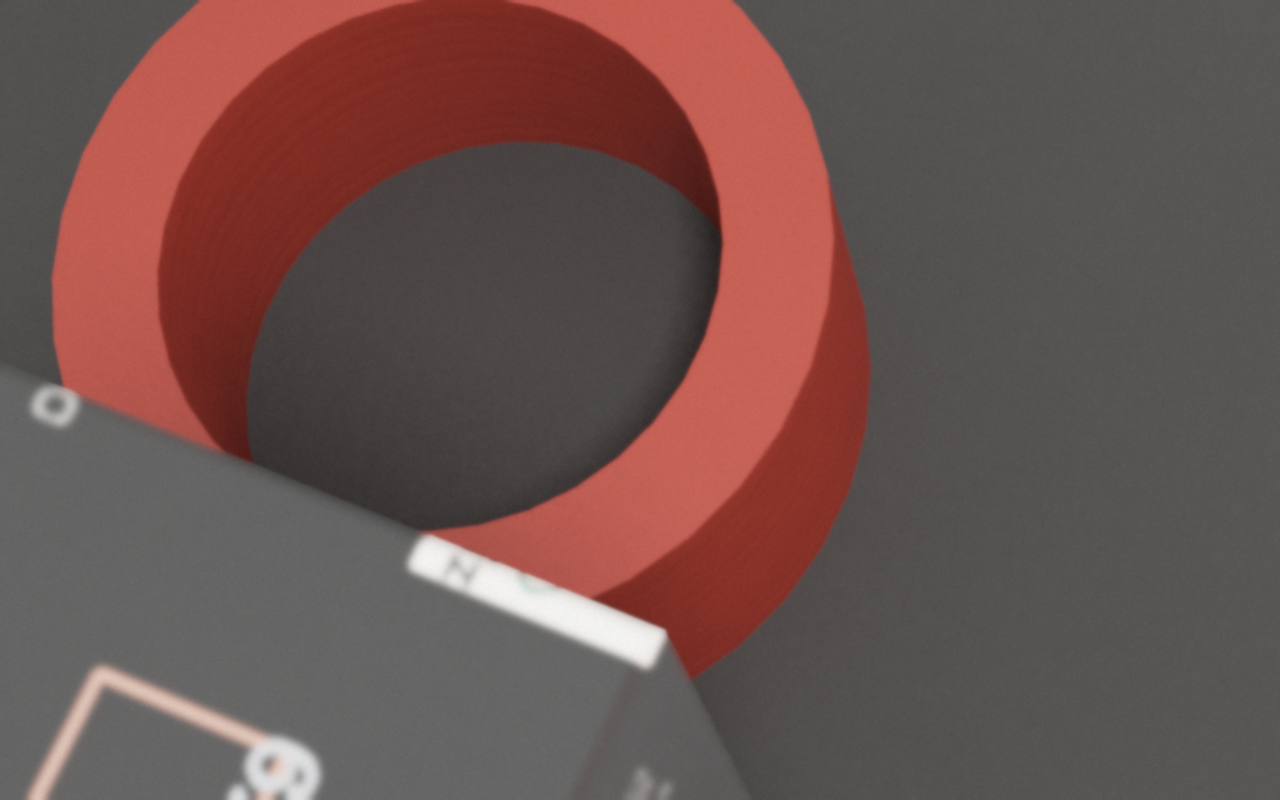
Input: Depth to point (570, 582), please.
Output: 50.1 cm
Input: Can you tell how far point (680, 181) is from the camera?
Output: 56.4 cm
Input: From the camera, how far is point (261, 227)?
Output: 56.0 cm
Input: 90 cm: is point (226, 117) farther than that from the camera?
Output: no
